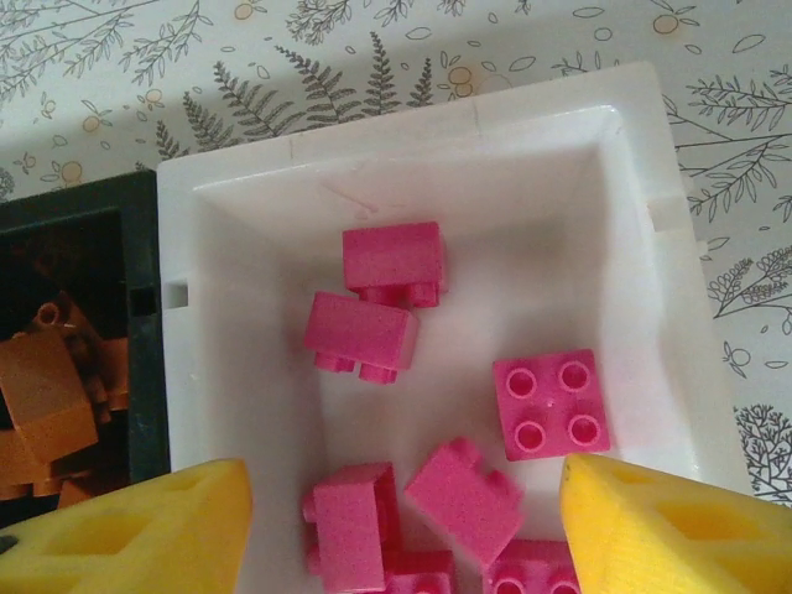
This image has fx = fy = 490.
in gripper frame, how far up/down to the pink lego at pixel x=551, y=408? Down: 2.4 centimeters.
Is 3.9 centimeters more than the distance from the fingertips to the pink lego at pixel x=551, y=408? No.
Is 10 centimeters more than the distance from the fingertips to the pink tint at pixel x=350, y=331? Yes.
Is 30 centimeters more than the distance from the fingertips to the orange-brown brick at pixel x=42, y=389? Yes.
